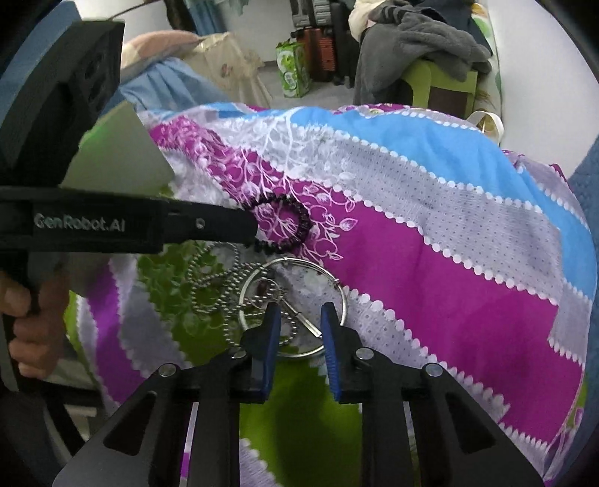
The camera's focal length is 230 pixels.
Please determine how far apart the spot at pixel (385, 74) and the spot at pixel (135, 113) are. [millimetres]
Best guess: 525 mm.
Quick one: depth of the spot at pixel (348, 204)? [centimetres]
It's about 17 cm away.
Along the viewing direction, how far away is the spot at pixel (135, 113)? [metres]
Roughly 0.15 m.
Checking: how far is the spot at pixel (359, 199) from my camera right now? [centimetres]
It's roughly 16 cm from the lens.
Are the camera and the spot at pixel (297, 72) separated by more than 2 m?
no
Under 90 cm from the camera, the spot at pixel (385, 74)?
yes
